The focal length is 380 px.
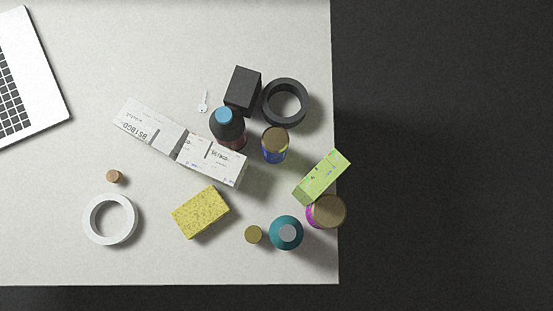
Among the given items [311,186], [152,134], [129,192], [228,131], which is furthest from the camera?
[129,192]

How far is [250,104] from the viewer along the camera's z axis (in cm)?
80.2

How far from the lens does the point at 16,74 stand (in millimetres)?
854

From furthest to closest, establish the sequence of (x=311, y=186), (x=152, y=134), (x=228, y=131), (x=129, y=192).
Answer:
(x=129, y=192) > (x=152, y=134) > (x=228, y=131) > (x=311, y=186)

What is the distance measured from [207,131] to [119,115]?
0.598 ft

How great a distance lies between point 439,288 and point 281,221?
4.284 feet

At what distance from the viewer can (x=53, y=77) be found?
2.803 feet

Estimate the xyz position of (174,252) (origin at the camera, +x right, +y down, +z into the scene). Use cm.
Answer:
(-21.4, 20.3, 80.2)

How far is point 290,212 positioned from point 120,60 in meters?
0.518

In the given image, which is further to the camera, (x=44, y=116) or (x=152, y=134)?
(x=44, y=116)

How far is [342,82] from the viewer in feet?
6.093

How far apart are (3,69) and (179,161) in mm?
476

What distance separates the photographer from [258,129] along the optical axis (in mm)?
855

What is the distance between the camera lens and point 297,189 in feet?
2.318

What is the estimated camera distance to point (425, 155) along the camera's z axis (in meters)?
1.799

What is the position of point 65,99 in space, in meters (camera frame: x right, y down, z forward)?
(-0.471, -0.126, 0.854)

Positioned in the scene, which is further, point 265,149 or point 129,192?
point 129,192

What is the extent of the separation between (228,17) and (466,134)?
1388mm

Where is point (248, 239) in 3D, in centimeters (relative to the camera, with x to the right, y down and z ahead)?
(-5.6, 16.8, 76.8)

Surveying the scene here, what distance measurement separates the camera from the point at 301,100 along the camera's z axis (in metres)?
0.842

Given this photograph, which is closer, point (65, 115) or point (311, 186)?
point (311, 186)

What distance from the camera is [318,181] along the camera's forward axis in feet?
2.146

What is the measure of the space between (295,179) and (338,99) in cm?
108.5
